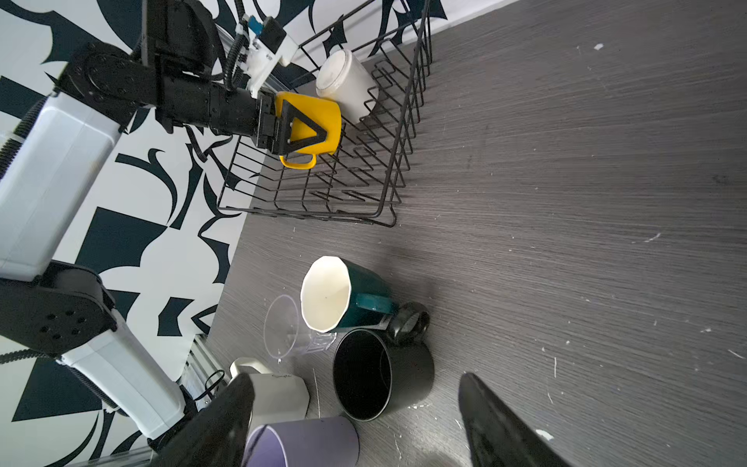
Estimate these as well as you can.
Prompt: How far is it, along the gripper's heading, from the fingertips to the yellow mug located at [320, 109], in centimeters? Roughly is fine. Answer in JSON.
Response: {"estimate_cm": 37}

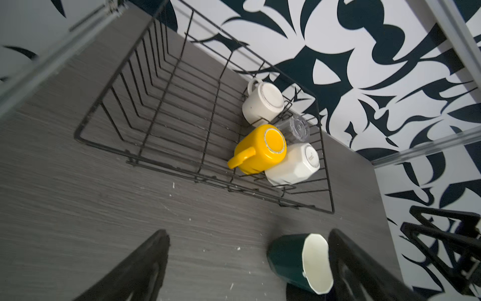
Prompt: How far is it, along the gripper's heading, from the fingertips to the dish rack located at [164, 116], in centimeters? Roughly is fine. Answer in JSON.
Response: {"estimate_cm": 28}

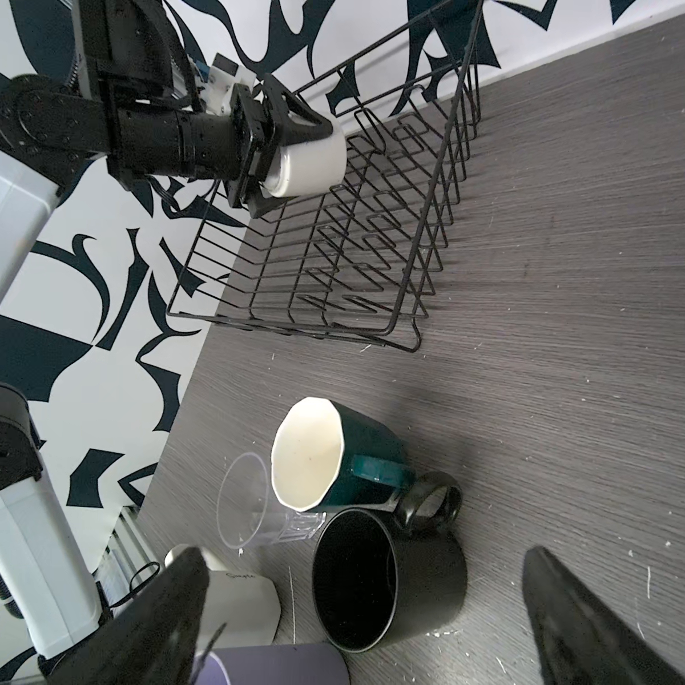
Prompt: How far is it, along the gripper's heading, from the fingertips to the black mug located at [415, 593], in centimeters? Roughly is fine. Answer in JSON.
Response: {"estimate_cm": 10}

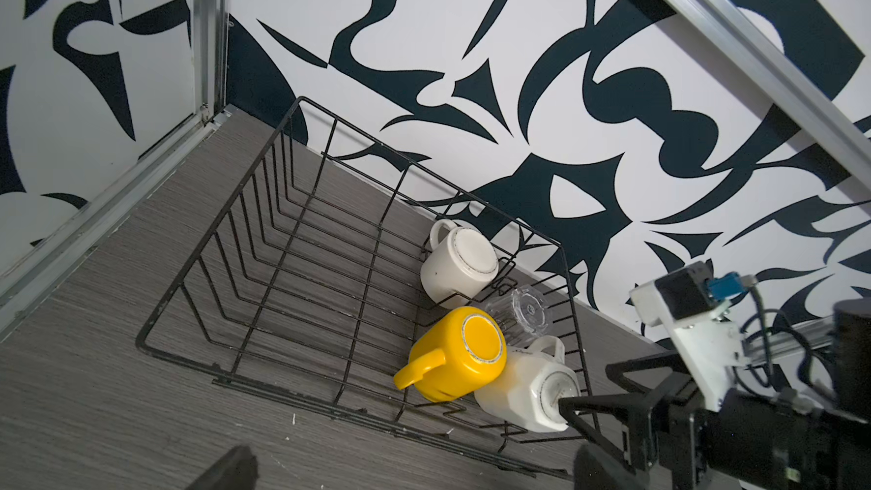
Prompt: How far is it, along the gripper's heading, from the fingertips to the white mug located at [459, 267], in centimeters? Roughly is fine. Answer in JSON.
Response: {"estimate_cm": 32}

